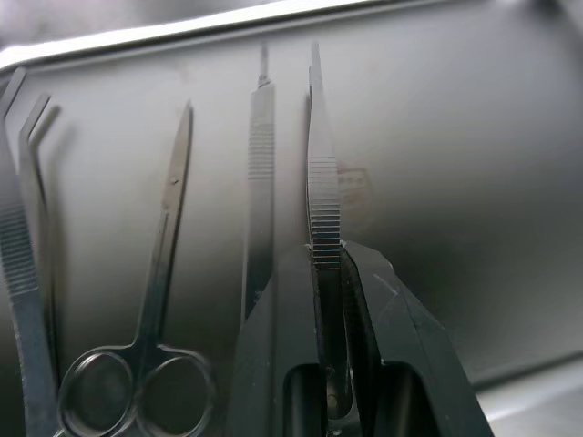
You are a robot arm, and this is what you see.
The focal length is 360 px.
Determine whether point (535, 16) or point (215, 134) is closer to the camera. Point (215, 134).
Okay, how far behind point (287, 277) does point (208, 32) sit? 91 mm.
Does point (134, 250) lie beyond 260 mm of the camera? No.
Relative to the camera, is point (59, 36) nearer than point (306, 278)? No.
Compute the norm of the vector from point (59, 36) to point (535, 16). 231 mm.
